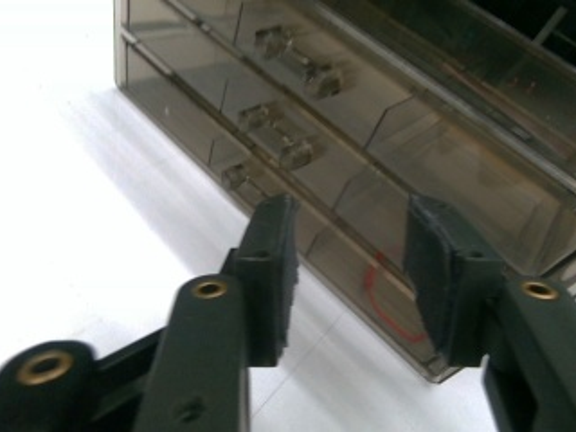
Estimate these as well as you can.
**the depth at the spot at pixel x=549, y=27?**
1.151 m.

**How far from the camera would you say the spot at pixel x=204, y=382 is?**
0.053 m.

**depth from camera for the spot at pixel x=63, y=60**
0.239 m.

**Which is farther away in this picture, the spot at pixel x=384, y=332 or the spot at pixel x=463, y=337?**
The spot at pixel x=384, y=332.

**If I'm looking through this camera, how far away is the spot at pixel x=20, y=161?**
0.185 m.

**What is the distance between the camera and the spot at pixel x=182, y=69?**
0.189 m.

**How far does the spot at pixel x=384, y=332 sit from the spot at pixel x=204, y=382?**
0.136 m.

